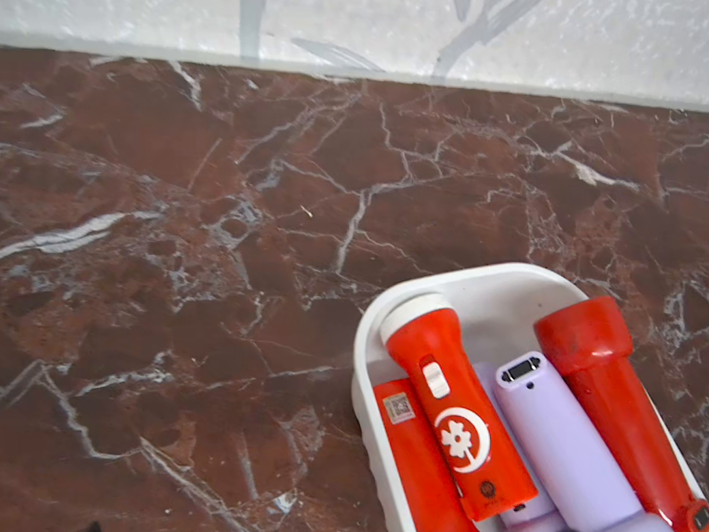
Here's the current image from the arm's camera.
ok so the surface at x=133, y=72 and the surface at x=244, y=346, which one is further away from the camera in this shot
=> The surface at x=133, y=72
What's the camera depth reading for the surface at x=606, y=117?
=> 51.5 centimeters
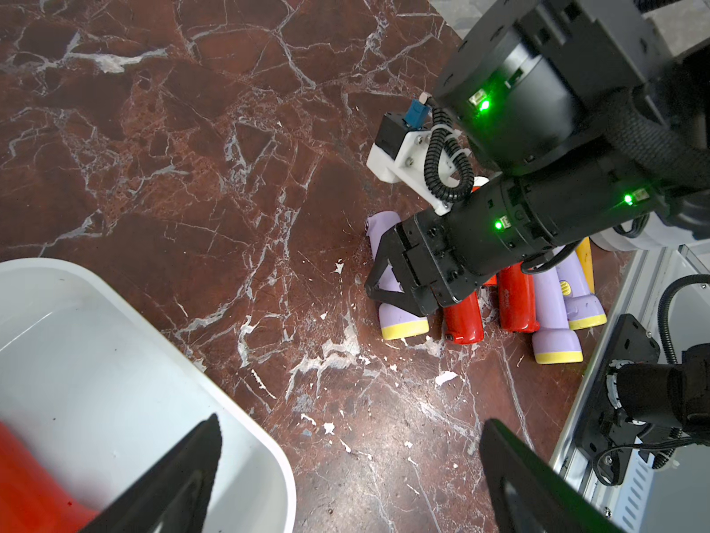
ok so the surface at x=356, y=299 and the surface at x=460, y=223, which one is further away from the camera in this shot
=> The surface at x=356, y=299
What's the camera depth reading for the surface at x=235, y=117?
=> 31.8 centimeters
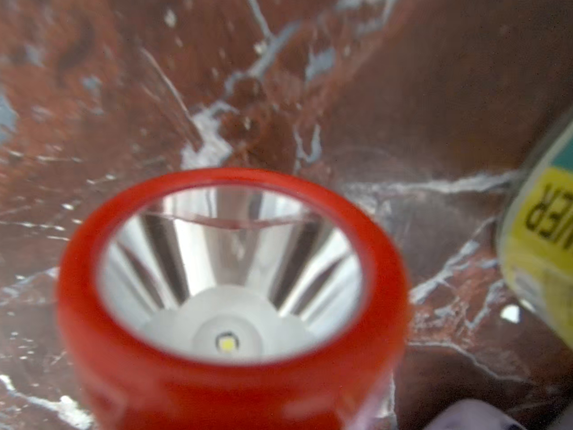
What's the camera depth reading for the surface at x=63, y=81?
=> 7.4 centimeters
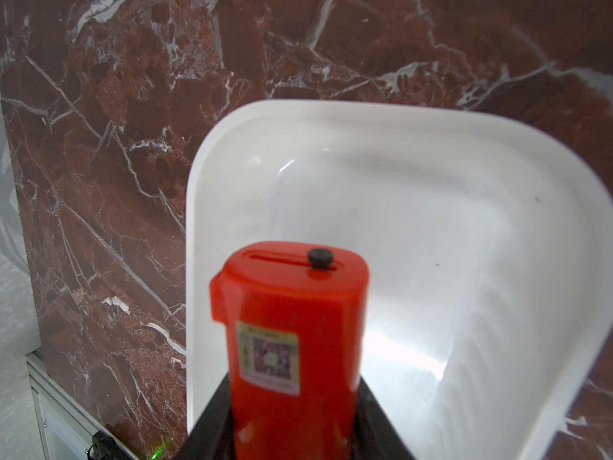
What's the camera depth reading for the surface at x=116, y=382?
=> 33.6 centimeters
